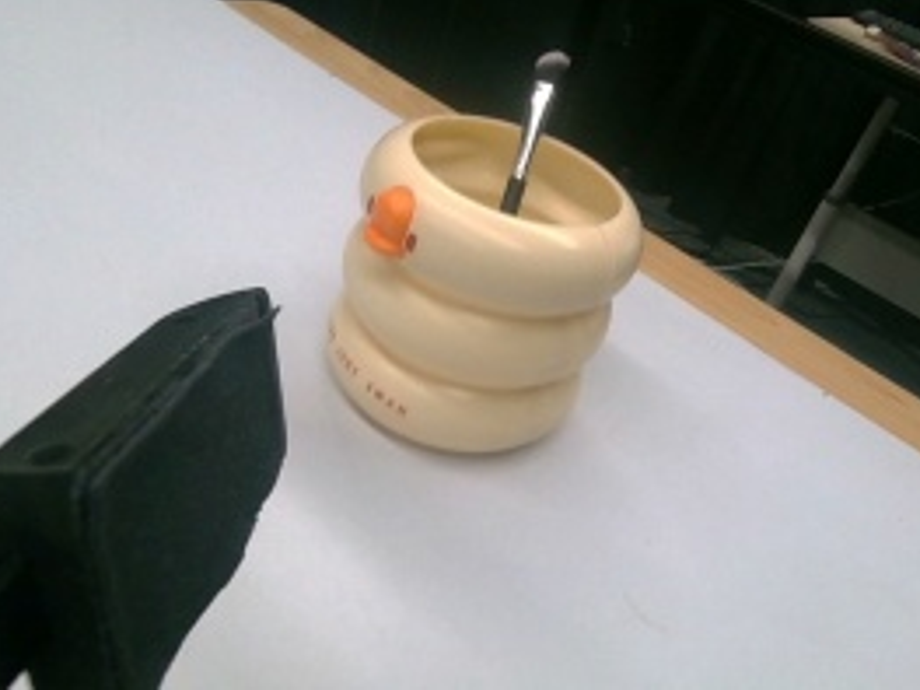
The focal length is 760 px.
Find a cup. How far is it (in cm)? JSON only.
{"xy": [473, 309], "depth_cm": 25.0}
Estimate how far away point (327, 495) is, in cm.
25.1
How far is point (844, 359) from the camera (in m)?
0.50
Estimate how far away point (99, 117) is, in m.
0.40
